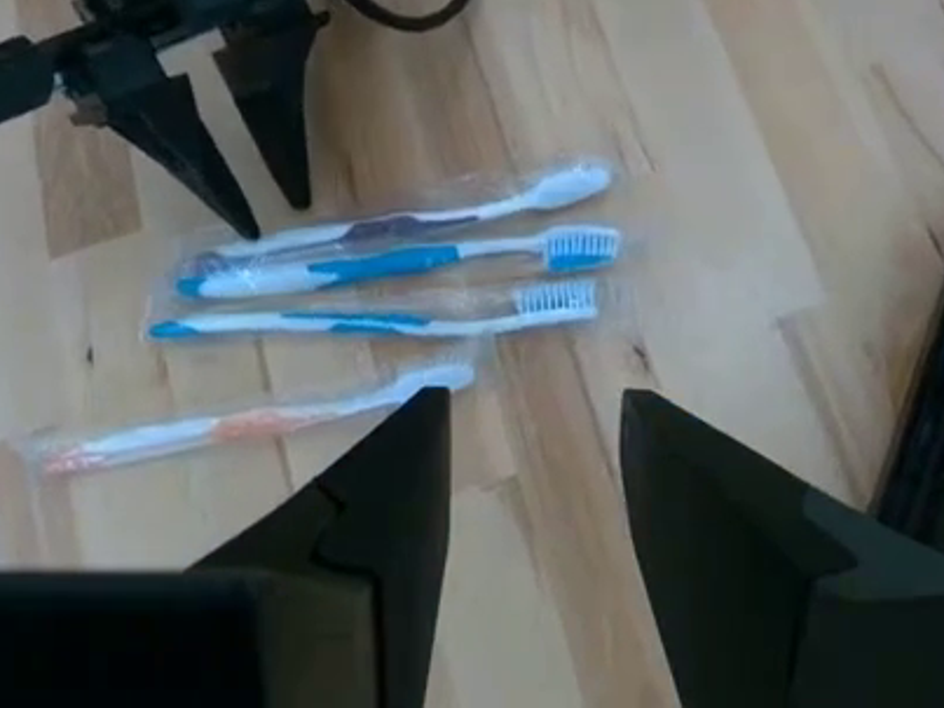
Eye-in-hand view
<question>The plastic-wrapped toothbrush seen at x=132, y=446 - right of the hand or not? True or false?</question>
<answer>false</answer>
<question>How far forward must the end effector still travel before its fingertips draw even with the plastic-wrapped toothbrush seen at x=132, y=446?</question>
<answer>7.0 inches</answer>
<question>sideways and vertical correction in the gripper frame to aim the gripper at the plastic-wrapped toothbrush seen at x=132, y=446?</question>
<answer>5.9 inches left / 4.6 inches down</answer>
